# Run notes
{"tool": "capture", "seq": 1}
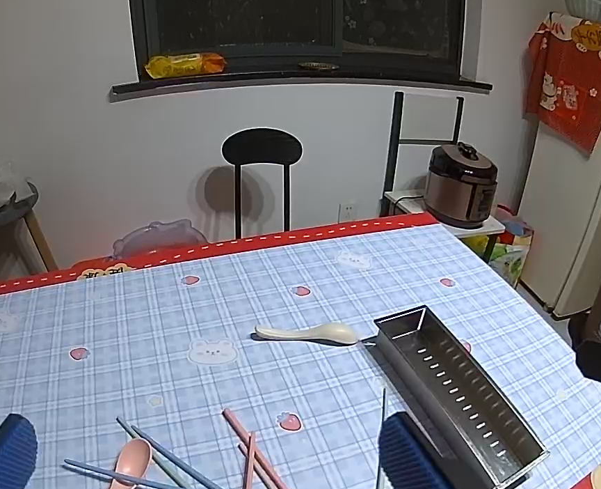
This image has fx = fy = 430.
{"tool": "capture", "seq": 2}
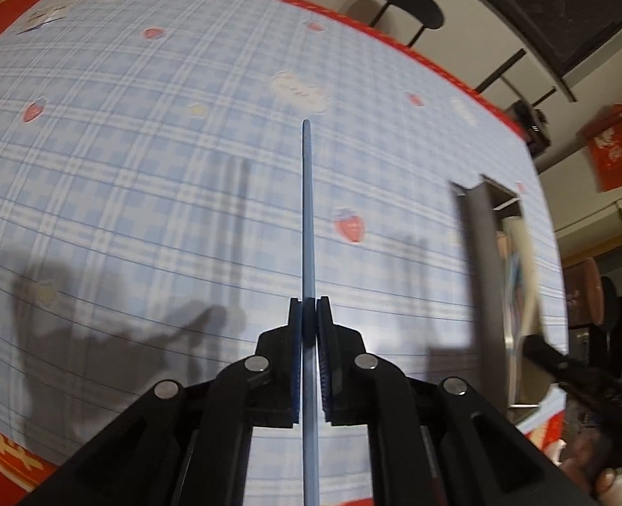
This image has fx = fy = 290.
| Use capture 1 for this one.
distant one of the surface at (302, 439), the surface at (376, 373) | the surface at (376, 373) |
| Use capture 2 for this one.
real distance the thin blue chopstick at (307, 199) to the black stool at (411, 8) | 104 centimeters |
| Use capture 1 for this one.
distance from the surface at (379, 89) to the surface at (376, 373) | 130 centimeters |
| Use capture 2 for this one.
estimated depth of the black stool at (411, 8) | 68 centimeters |
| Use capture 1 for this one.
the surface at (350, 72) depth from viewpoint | 150 centimeters |
